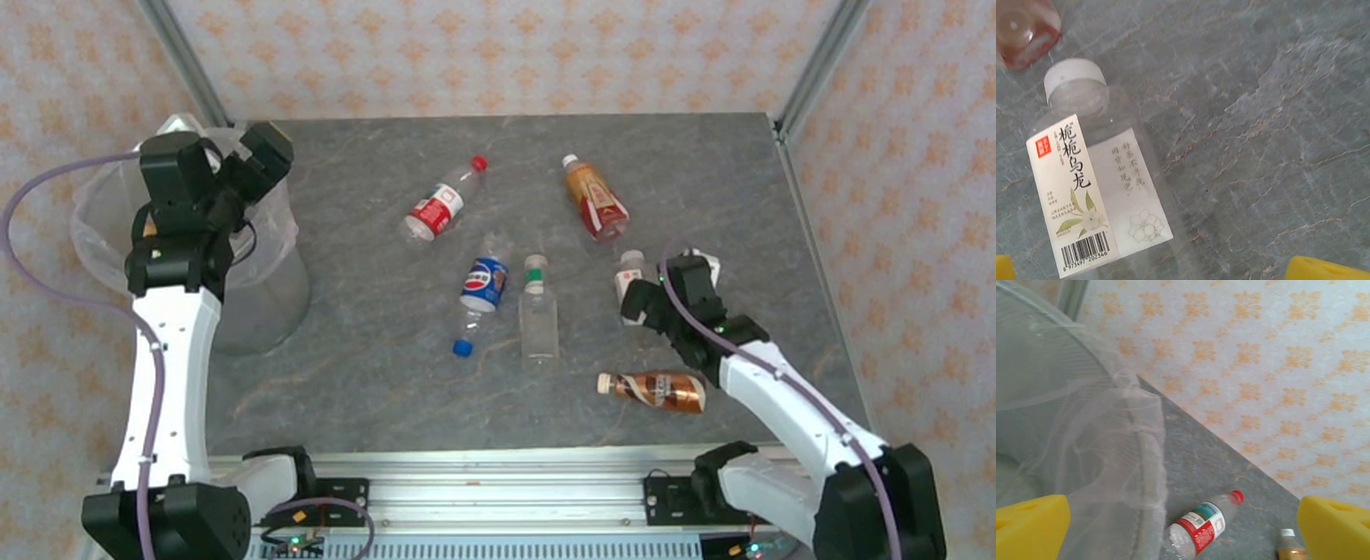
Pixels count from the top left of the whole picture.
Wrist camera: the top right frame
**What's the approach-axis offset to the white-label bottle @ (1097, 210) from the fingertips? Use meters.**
0.043m

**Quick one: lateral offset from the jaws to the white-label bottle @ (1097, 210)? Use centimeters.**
Left 2.5cm

